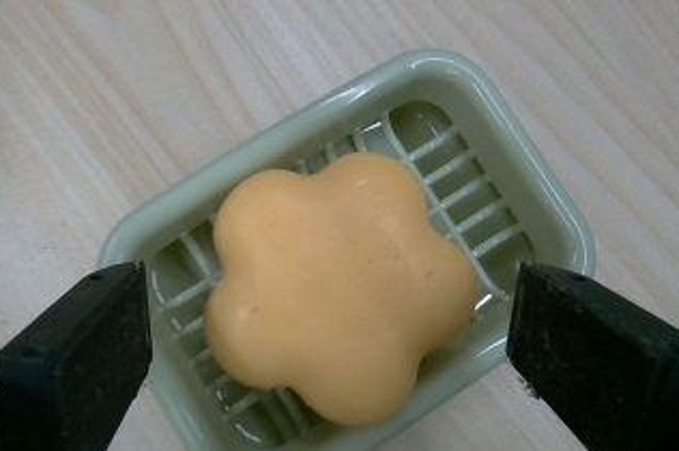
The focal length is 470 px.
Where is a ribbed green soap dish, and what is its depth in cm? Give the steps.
Pixel: (531, 202)
Endpoints: (156, 392), (536, 150)
Apparent size = √((536 − 156)² + (392 − 150)²) = 451 px
Physical size ≈ 12.3 cm
Depth = focal length × physical size / apparent size = 470 × 12.3 / 451 = 12.8 cm
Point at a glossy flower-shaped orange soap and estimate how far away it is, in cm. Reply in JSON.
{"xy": [340, 284], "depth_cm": 10.3}
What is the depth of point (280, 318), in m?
0.102
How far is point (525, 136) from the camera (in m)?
0.132
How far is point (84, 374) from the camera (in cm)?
6.8
